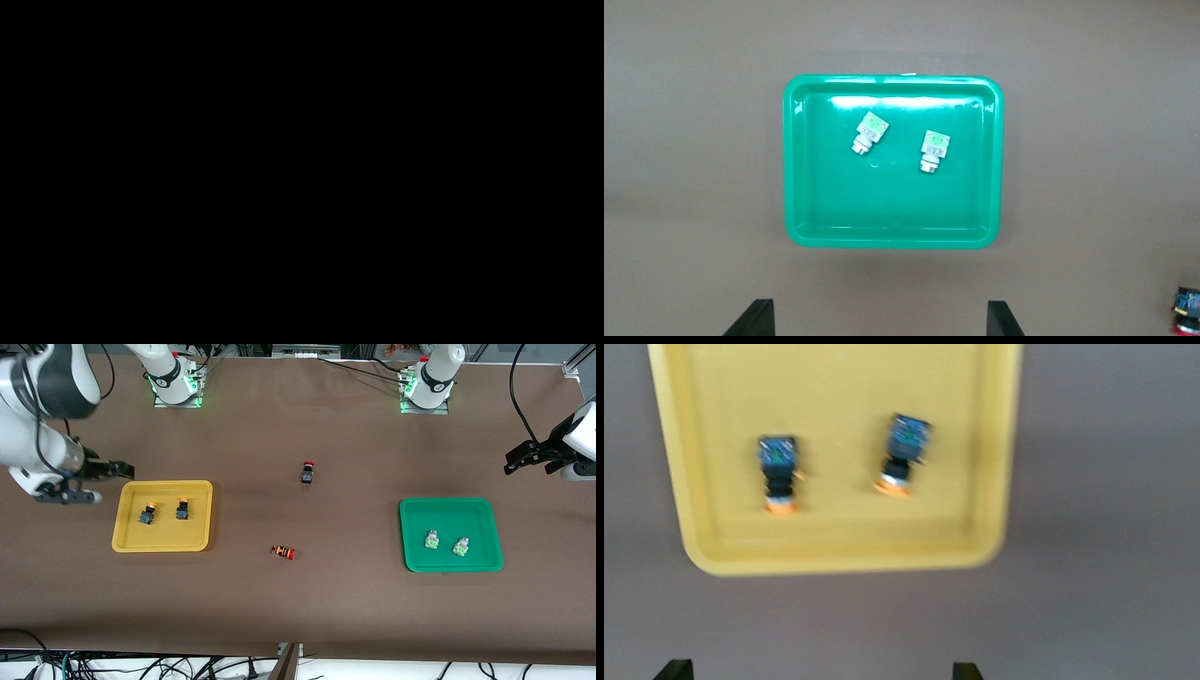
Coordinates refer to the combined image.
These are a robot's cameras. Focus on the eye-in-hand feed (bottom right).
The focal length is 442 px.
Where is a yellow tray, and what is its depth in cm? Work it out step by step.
Pixel: (832, 374)
Endpoints: (664, 441), (1014, 429)
Size in the image = √((1014 - 664)² + (441 - 429)²) = 350 px
Physical size ≈ 34.8 cm
Distance from the camera = focal length · physical size / size in the image = 442 · 34.8 / 350 = 43.9 cm
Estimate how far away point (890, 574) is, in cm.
51.0
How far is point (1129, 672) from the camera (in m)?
0.564
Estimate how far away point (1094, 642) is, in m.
0.547
